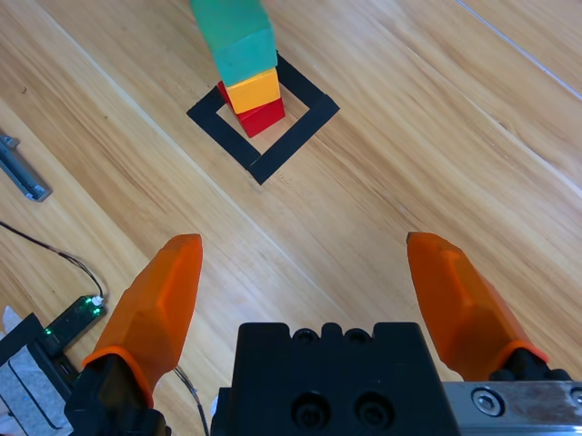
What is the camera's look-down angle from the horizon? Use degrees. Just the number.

81

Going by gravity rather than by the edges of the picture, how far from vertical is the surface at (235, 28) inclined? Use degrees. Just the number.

86

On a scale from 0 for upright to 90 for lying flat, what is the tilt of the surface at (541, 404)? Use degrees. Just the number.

41

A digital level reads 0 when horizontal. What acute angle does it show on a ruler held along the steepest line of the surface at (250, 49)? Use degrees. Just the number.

88

